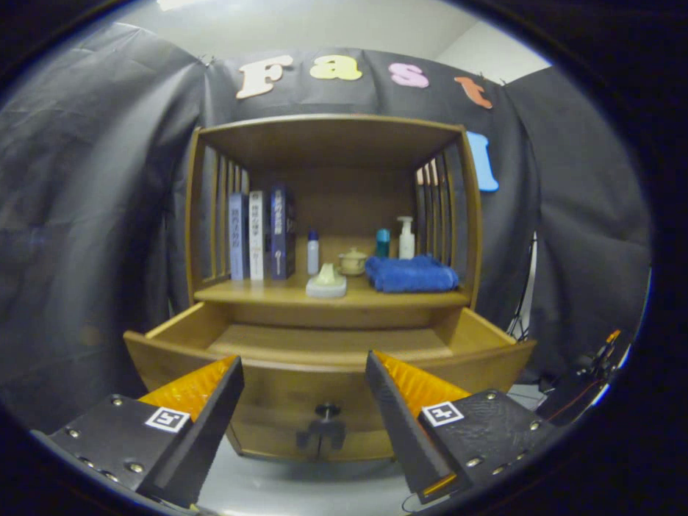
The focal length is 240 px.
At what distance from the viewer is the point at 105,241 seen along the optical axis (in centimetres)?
37.9

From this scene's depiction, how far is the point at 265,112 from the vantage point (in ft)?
2.512

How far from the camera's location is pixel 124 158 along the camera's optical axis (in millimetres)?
403

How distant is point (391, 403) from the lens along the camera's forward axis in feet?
0.306

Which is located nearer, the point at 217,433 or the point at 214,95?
the point at 217,433

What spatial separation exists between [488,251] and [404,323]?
0.557 m

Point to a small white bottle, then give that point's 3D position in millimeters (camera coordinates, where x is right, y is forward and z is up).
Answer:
(312, 253), at (-83, 644, 13)

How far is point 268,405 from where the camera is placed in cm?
19.3

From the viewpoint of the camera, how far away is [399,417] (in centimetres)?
7.9

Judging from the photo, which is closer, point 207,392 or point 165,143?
point 207,392

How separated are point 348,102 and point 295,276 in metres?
0.797

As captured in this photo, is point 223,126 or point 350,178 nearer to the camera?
point 223,126

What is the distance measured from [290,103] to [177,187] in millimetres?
588

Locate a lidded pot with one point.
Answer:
(352, 262)

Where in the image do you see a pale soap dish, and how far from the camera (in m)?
(326,284), 0.425 m

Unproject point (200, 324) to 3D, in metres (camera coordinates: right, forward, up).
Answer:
(-0.259, 0.368, -0.140)

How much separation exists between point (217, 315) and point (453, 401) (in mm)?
486

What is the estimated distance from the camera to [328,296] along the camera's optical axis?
421mm

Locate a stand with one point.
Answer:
(592, 368)

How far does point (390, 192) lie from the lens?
730mm

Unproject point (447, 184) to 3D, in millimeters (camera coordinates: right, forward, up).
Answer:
(243, 495, 192)

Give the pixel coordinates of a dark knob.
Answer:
(328, 413)

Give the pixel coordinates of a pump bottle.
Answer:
[406, 239]
